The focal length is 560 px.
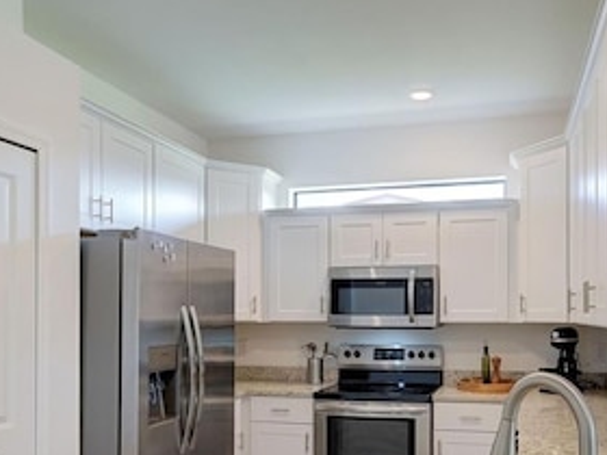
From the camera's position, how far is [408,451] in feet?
10.8

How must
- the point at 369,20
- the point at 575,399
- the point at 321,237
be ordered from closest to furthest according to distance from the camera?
1. the point at 575,399
2. the point at 369,20
3. the point at 321,237

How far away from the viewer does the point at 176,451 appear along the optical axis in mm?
2383

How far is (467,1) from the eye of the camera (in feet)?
8.10

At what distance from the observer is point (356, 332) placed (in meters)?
4.07

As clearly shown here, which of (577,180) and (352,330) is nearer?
(577,180)

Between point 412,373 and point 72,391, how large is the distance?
2.45 meters

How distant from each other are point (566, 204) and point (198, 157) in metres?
2.42

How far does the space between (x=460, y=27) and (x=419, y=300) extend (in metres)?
1.72

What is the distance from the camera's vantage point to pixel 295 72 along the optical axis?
3.26 metres

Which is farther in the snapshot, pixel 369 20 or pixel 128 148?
pixel 128 148

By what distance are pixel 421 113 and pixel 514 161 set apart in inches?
28.6

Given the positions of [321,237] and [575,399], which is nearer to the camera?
[575,399]

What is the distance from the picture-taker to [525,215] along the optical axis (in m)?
3.51

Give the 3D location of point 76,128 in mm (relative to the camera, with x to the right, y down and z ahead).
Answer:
(-899, -379, 2350)

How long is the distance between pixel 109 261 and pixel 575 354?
2.97 m

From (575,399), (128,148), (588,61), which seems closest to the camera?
(575,399)

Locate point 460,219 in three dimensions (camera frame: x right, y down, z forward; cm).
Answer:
(106, -3, 367)

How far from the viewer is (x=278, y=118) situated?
4.10m

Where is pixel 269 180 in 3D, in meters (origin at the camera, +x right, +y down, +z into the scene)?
(-0.24, -0.33, 4.28)

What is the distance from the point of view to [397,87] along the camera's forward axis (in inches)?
136

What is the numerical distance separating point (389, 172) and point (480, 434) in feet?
6.45

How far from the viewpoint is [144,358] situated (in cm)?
223
